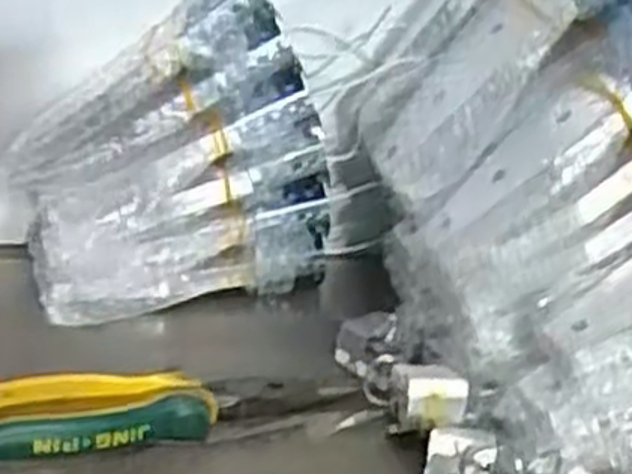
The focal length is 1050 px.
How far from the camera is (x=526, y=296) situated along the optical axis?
1.601 feet

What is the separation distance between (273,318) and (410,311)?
98 millimetres

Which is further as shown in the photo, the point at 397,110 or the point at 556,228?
the point at 397,110

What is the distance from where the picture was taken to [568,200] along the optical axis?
477 mm

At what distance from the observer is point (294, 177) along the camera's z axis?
59.9cm

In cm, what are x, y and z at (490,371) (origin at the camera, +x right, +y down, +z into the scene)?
(8.4, 6.5, 50.3)

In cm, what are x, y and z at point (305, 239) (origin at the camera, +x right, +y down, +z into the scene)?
(-0.6, 0.1, 61.6)

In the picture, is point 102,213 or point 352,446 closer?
point 352,446

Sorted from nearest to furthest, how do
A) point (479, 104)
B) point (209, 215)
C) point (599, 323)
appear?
point (599, 323), point (479, 104), point (209, 215)

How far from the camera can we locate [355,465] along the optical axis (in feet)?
1.606

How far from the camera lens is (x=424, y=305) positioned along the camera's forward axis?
0.558m

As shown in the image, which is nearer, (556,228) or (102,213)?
(556,228)

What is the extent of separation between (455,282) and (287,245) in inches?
5.70

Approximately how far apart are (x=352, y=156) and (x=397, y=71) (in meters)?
0.066

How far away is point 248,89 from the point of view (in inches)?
22.61

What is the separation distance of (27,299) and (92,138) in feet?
0.330

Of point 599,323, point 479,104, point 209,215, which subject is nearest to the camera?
point 599,323

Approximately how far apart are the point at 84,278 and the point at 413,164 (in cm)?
19.5

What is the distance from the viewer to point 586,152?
46.8 centimetres

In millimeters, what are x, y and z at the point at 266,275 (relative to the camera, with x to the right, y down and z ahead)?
(-29, 22, 611)

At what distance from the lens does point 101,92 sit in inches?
21.97

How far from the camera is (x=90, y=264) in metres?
0.579

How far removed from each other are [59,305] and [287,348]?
13.5 centimetres
